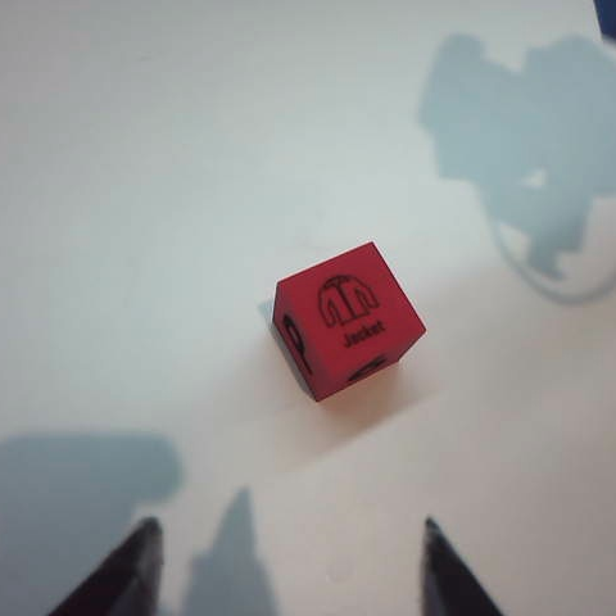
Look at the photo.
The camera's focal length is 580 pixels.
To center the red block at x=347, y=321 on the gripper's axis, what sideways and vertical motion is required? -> right: 0.3 in, then down: 2.0 in
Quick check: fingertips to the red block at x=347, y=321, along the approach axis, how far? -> ~6.3 in
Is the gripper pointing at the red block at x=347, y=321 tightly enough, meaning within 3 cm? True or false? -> false
